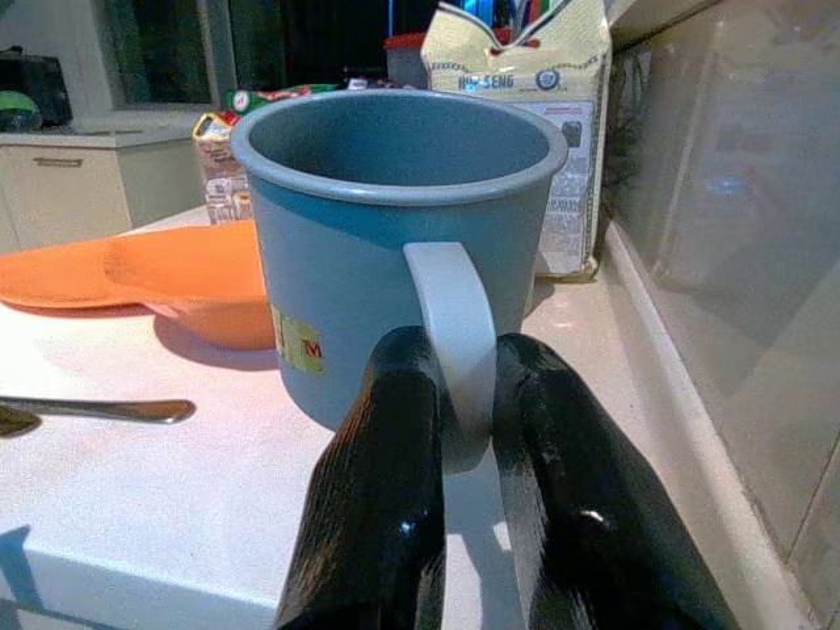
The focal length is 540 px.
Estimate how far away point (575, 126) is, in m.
0.407
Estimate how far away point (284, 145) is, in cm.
15.5
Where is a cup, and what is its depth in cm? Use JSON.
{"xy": [398, 200], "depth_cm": 10.1}
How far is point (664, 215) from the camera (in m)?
0.321
